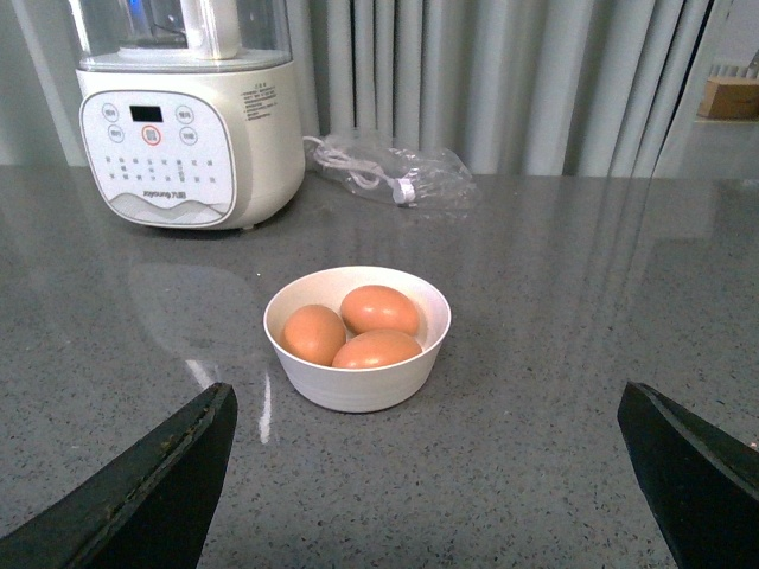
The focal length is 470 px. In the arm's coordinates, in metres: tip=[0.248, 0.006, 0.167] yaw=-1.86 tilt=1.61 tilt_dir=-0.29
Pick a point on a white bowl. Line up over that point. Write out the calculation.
White bowl: at (377, 388)
Where the gripper would land: below the picture
Gap right in the picture ≈ -0.012 m
Gap up in the picture ≈ 0.136 m
Picture right, in the arm's axes = (cos(yaw), sin(yaw)) = (cos(-1.86), sin(-1.86)) = (-0.285, -0.958)
Picture up, in the arm's axes = (-sin(yaw), cos(yaw)) = (0.958, -0.285)
Move = gap right × picture right + gap up × picture up = -0.012 × (-0.285, -0.958) + 0.136 × (0.958, -0.285) = (0.134, -0.027) m
Goal = tip + move = (0.248, 0.006) + (0.134, -0.027) = (0.382, -0.021) m
Distance to move = √(0.134² + (-0.027)²) = 0.137 m
Already lined up (within 0.02 m)? 0.137 ≥ 0.02, so no
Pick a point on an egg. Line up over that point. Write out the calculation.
Egg: at (375, 349)
Where the gripper would land: below the picture
Gap right in the picture ≈ -0.013 m
Gap up in the picture ≈ 0.153 m
Picture right, in the arm's axes = (cos(yaw), sin(yaw)) = (cos(-1.86), sin(-1.86)) = (-0.285, -0.958)
Picture up, in the arm's axes = (-sin(yaw), cos(yaw)) = (0.958, -0.285)
Move = gap right × picture right + gap up × picture up = -0.013 × (-0.285, -0.958) + 0.153 × (0.958, -0.285) = (0.150, -0.031) m
Goal = tip + move = (0.248, 0.006) + (0.150, -0.031) = (0.398, -0.025) m
Distance to move = √(0.150² + (-0.031)²) = 0.153 m
Already lined up (within 0.02 m)? 0.153 ≥ 0.02, so no
